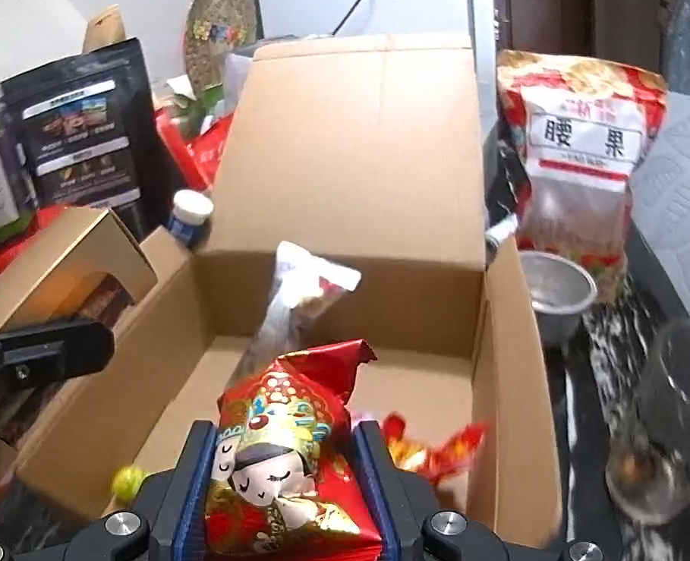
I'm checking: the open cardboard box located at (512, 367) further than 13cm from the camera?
Yes.
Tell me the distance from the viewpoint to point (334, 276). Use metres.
0.340m.
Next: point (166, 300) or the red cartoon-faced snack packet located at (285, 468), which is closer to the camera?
The red cartoon-faced snack packet located at (285, 468).
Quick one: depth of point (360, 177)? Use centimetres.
37.3cm.
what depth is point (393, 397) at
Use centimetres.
34.4cm.
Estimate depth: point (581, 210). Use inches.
15.5in.
